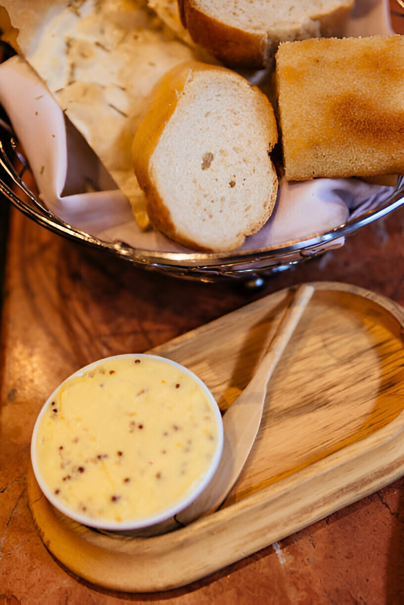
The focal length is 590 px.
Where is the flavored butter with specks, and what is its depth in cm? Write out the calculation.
Pixel: (127, 442)
Endpoints: (37, 478), (217, 405)
Size in the image = √((217 - 37)² + (478 - 405)²) = 194 px
Actual size ≈ 7.4 cm
Distance = focal length × actual size / size in the image = 590 × 7.4 / 194 = 22.5 cm
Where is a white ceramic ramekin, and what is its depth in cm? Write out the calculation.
Pixel: (152, 516)
Endpoints: (42, 489), (222, 431)
Size in the image = √((222 - 42)² + (489 - 431)²) = 189 px
Actual size ≈ 6.9 cm
Distance = focal length × actual size / size in the image = 590 × 6.9 / 189 = 21.5 cm
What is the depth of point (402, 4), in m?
0.294
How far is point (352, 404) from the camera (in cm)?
25.1
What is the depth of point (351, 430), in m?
0.244
